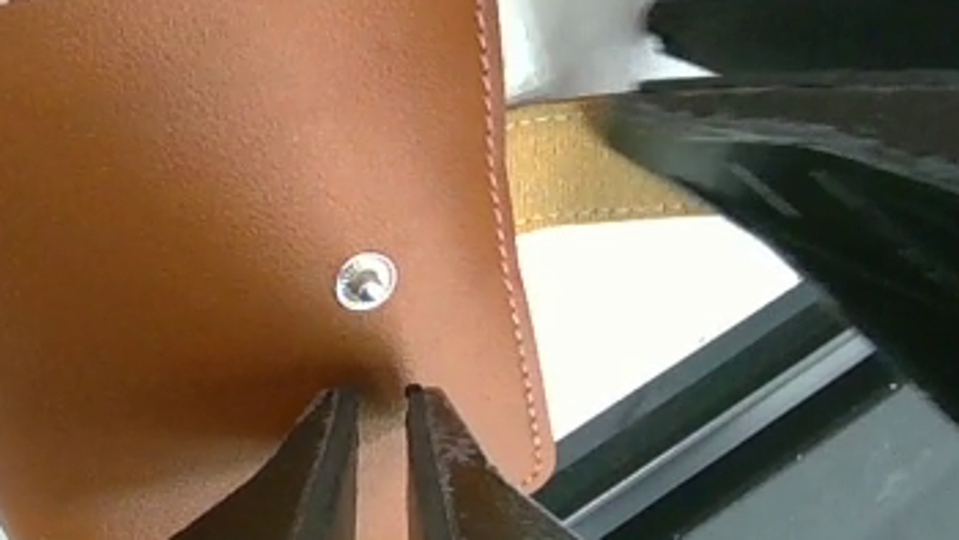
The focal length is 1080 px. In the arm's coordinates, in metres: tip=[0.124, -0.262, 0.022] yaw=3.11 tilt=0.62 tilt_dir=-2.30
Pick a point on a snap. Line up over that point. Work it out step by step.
Snap: at (363, 275)
Spot straight below the gripper: (368, 401)
Offset right in the image ≈ -0.001 m
Offset up in the image ≈ 0.020 m
Image right, in the arm's axes = (cos(yaw), sin(yaw)) = (cos(3.11), sin(3.11)) = (-1.000, 0.032)
Image up, in the arm's axes = (-sin(yaw), cos(yaw)) = (-0.032, -1.000)
Move = offset right × image right + offset up × image up = -0.001 × (-1.000, 0.032) + 0.020 × (-0.032, -1.000) = (0.000, -0.020) m
Target = tip + move = (0.124, -0.262) + (0.000, -0.020) = (0.124, -0.282) m
Distance to move = √(0.000² + (-0.020)²) = 0.02000 m
Lined up already (within 0.02 m)? 0.02000 ≥ 0.02, so no
